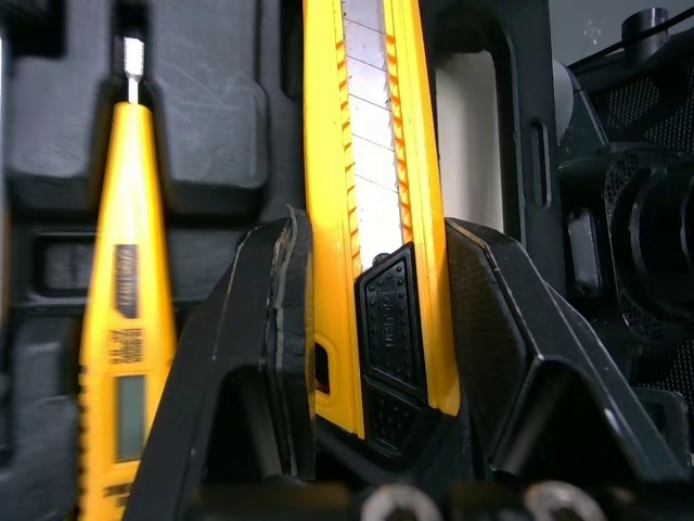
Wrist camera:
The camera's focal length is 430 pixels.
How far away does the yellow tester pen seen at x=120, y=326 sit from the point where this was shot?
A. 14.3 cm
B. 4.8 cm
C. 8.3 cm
C.
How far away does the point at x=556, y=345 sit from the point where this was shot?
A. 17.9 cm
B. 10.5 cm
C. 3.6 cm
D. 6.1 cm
D.
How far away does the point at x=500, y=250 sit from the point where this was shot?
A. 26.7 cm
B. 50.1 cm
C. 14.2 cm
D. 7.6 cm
D.
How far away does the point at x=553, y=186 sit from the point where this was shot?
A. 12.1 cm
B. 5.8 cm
A.
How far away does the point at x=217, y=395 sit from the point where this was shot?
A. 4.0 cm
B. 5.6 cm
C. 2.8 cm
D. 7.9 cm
B.
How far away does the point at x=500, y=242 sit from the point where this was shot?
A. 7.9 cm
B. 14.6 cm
A.
